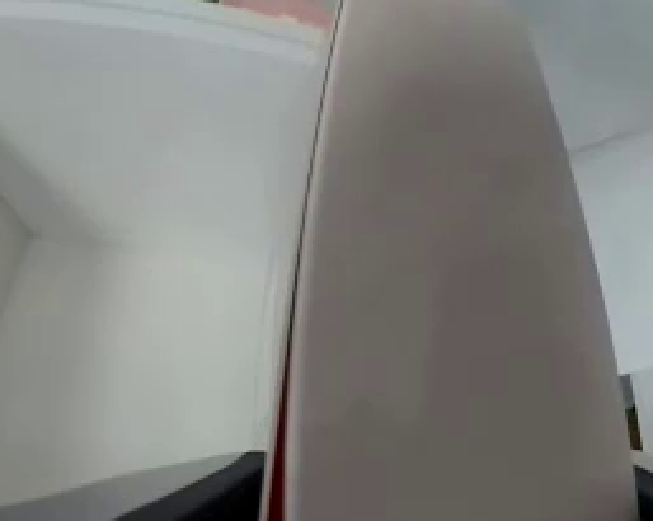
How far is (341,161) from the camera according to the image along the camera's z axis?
0.071m

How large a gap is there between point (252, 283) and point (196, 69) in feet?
0.691

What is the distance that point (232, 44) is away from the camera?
17.5 cm

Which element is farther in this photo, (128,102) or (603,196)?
(603,196)

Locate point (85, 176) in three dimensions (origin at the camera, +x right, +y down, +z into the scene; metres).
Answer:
(-0.174, -0.059, 0.265)

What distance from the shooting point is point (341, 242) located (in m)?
0.064

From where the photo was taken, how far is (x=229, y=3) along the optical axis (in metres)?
0.287

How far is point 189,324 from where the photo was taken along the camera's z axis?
1.111 ft

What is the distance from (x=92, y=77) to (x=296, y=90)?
11.0 centimetres

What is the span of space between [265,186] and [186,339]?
0.511ft

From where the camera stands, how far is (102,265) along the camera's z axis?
0.341 m

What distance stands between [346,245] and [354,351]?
0.70 inches

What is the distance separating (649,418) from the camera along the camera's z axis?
380 mm

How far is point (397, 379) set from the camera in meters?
0.055

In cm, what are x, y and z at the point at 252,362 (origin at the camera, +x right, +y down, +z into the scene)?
(-6.6, 8.8, 33.6)

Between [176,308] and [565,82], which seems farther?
[565,82]

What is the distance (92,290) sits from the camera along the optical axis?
330mm

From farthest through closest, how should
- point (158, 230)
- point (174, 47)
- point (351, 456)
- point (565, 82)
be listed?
point (565, 82)
point (158, 230)
point (174, 47)
point (351, 456)

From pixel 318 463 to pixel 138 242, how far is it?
34.2 cm

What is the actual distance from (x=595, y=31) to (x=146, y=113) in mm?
517

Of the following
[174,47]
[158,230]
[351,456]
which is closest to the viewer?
[351,456]

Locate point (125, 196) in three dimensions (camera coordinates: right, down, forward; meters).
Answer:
(-0.152, -0.047, 0.286)
